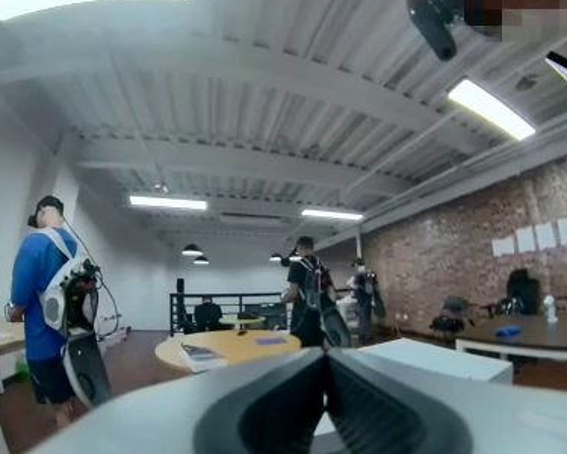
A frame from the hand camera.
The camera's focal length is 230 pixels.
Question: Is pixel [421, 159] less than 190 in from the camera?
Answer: Yes

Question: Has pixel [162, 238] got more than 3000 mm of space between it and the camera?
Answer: Yes

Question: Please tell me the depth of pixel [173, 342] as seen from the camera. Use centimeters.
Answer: 140.5 cm

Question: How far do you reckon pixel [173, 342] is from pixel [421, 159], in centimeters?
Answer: 363.3 cm

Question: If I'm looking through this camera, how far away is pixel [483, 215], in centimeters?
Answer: 236.6 cm

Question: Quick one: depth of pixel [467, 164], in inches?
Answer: 87.7 in

